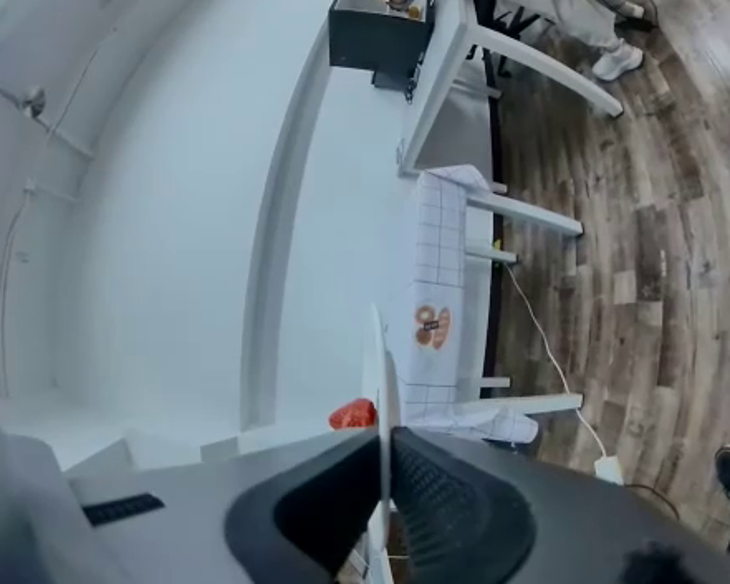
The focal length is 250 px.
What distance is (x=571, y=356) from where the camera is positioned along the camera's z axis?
31.62 inches

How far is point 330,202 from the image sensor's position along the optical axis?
135.2 centimetres

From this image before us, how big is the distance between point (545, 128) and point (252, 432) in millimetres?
2239

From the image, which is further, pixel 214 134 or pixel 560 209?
pixel 214 134

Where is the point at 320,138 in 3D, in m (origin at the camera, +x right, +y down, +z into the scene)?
(-0.280, -0.923, 1.372)

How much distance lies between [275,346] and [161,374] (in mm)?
684

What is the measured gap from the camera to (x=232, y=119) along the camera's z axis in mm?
1247

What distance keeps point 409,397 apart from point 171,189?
5.345 ft

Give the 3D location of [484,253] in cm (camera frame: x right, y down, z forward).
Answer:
(64.2, -21.1, 125.4)

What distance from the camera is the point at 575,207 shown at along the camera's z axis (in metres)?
0.849

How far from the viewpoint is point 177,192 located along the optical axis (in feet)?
3.980

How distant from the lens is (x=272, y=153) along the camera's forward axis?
4.069 ft

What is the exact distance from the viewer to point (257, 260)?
1.263 m

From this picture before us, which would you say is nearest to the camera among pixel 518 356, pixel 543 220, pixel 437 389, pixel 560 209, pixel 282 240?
pixel 437 389

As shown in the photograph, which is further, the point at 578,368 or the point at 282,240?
the point at 282,240

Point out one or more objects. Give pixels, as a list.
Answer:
- red food [350,414]

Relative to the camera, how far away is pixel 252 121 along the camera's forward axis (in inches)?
49.19

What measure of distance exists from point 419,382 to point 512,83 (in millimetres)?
2024
